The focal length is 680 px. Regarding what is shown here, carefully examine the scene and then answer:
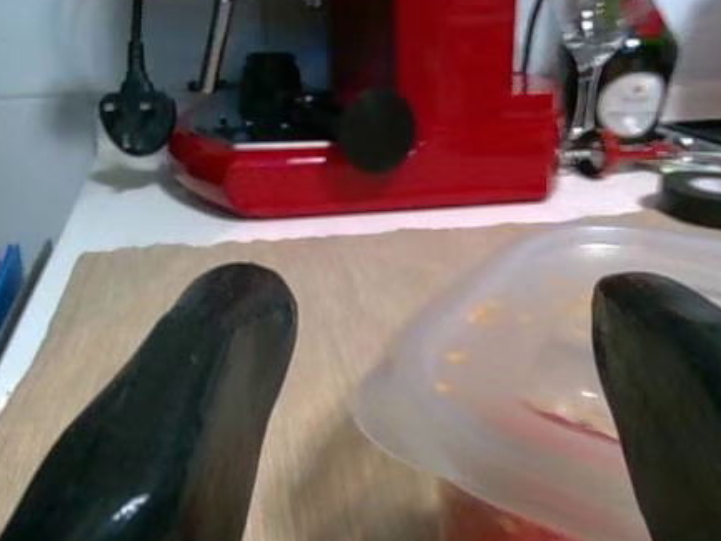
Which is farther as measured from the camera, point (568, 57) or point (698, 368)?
point (568, 57)

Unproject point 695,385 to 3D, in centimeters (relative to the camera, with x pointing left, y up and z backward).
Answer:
(-3.5, -1.2, -7.0)

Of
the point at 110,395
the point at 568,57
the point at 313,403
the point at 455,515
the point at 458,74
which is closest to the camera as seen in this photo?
the point at 110,395

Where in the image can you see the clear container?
[530, 348]

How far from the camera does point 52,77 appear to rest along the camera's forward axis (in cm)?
55.9

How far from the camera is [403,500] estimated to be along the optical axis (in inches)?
7.37

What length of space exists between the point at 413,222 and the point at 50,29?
35.4 cm

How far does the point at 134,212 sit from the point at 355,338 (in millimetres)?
221

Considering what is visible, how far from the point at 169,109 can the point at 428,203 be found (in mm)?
186

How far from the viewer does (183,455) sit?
0.203 ft

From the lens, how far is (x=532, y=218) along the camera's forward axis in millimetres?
422

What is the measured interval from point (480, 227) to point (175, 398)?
0.348 m

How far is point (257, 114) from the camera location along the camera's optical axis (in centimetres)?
50.2

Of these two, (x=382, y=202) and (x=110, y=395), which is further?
(x=382, y=202)

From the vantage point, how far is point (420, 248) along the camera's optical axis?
36.2 cm

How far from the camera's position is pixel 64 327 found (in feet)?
0.938

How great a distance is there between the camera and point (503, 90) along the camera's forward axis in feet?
1.390

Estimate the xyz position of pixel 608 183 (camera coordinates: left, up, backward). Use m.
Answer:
(-0.184, 0.064, -0.492)
